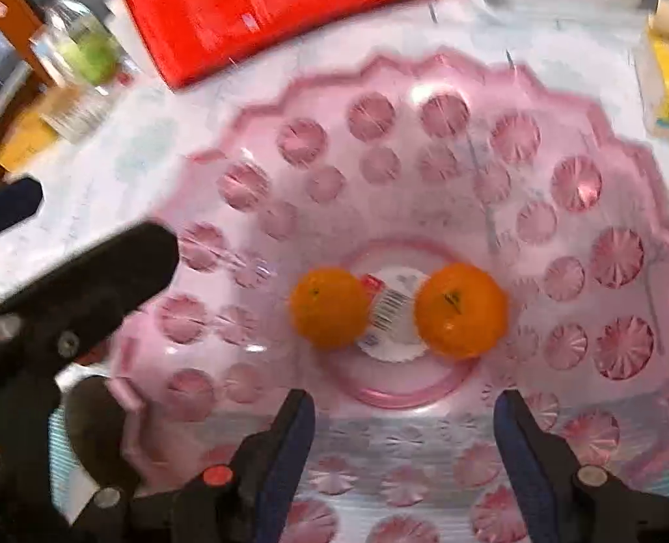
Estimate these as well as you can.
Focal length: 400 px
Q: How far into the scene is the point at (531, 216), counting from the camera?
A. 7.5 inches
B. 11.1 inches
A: A
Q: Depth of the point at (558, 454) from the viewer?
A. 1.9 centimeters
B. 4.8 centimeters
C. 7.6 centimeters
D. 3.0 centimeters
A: C
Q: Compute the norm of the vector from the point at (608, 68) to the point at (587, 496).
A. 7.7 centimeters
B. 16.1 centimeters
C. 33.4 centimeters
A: C
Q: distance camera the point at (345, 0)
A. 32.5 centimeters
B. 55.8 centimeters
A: A
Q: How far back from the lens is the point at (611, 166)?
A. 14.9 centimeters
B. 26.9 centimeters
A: A
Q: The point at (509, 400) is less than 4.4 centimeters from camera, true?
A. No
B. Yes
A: A
